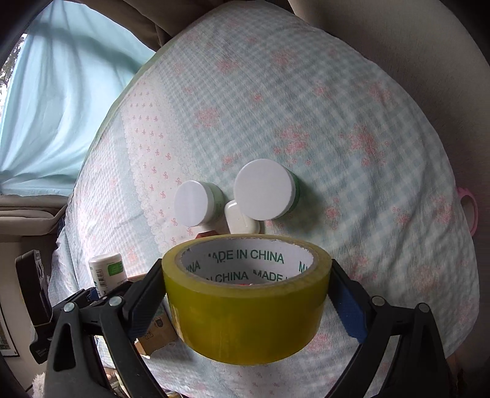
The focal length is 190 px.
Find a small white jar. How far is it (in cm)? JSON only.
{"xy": [199, 202], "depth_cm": 26.0}
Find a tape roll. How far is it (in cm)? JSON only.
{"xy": [232, 322], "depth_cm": 6.8}
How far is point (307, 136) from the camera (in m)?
0.226
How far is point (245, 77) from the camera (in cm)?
26.7
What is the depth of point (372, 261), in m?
0.189
